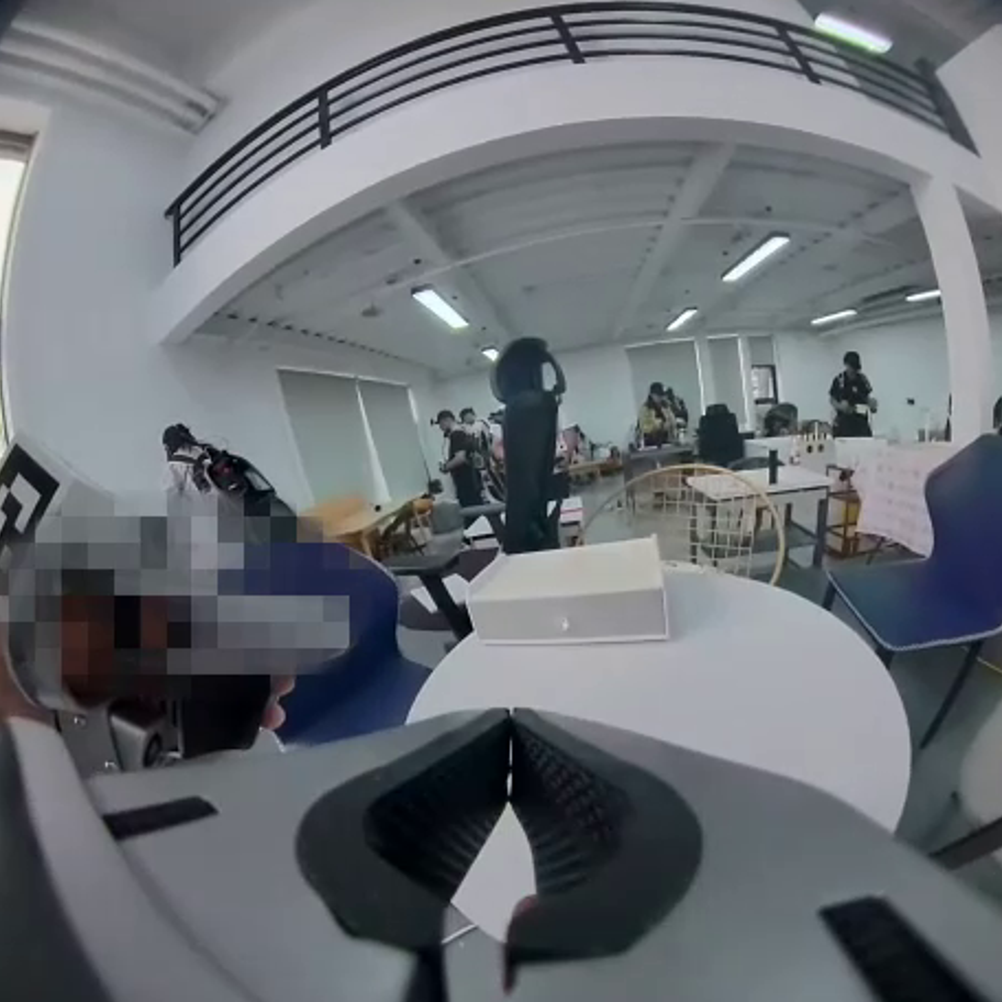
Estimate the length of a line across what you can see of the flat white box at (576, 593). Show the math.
True size ≈ 23.5 cm
Edge pixels: (468, 601), (663, 588)
Apparent size = sqrt((663 - 468)^2 + (601 - 588)^2) = 195 px
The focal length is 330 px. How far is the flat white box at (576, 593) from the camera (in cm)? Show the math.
Depth = focal length * true size / apparent size = 330 * 23.5 / 195 = 39.8 cm
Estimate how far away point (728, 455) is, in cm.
416.6
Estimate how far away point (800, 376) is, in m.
4.295
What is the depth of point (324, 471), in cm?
342.1
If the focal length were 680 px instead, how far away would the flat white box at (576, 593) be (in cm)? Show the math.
Depth = focal length * true size / apparent size = 680 * 23.5 / 195 = 81.9 cm
